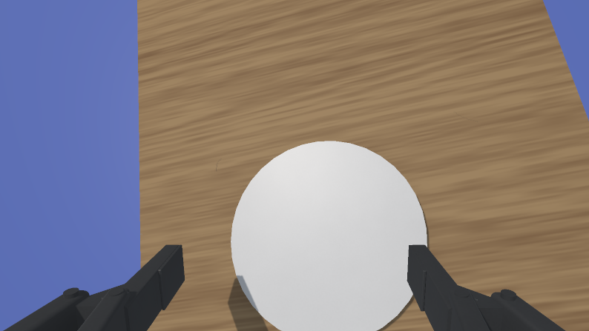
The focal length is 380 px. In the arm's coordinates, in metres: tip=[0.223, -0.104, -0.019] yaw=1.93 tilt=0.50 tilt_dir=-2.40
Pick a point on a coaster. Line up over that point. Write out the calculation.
Coaster: pixel (326, 241)
Where the gripper would land: (309, 262)
Offset right in the picture ≈ 0.010 m
Offset up in the picture ≈ 0.011 m
Picture right, in the arm's axes = (cos(yaw), sin(yaw)) = (cos(1.93), sin(1.93)) = (-0.352, 0.936)
Picture up, in the arm's axes = (-sin(yaw), cos(yaw)) = (-0.936, -0.352)
Move = offset right × picture right + offset up × picture up = 0.010 × (-0.352, 0.936) + 0.011 × (-0.936, -0.352) = (-0.014, 0.005) m
New position = tip + move = (0.223, -0.104) + (-0.014, 0.005) = (0.209, -0.099) m
Length of the move = √((-0.014)² + 0.005²) = 0.015 m
Lined up before moving (within 0.02 m)? 0.015 < 0.02, so yes
